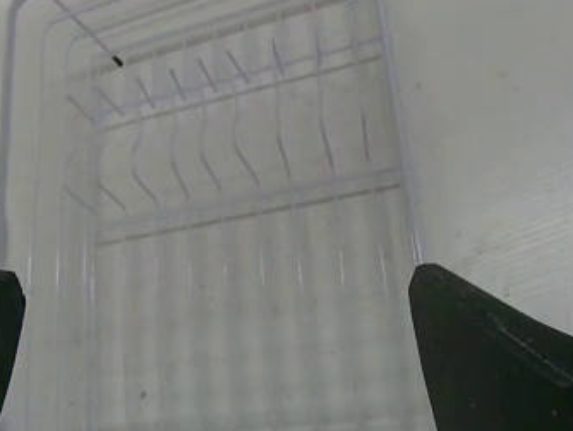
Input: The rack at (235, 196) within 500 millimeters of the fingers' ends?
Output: yes
